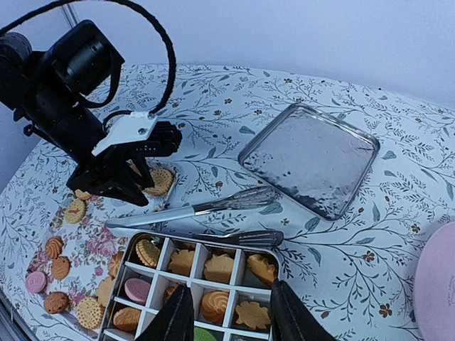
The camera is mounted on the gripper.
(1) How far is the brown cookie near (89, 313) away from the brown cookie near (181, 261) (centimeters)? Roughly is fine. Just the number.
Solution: 16
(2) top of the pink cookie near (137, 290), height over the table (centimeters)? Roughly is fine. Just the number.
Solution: 4
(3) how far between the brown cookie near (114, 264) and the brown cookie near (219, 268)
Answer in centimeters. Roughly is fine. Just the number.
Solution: 15
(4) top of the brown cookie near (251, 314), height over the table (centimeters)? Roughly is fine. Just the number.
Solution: 4
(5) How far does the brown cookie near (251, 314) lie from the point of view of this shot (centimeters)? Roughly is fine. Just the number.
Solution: 22
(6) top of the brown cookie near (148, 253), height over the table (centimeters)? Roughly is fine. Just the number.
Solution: 5
